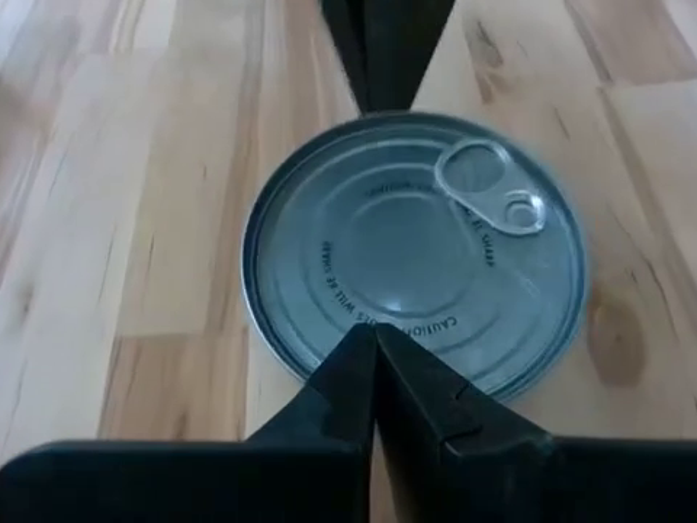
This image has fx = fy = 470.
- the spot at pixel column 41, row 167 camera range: 181 millimetres
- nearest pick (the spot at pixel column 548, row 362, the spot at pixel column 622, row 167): the spot at pixel column 548, row 362
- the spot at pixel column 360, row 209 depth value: 116 millimetres
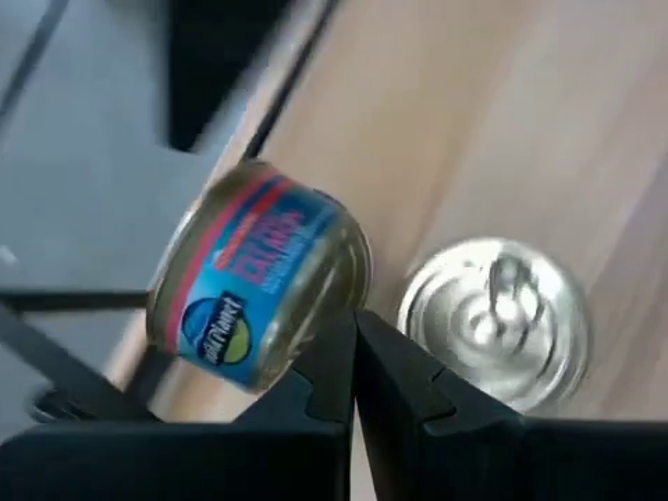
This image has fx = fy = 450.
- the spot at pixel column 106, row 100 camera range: 1349 millimetres
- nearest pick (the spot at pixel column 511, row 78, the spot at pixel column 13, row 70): the spot at pixel column 511, row 78
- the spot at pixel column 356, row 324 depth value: 96 millimetres
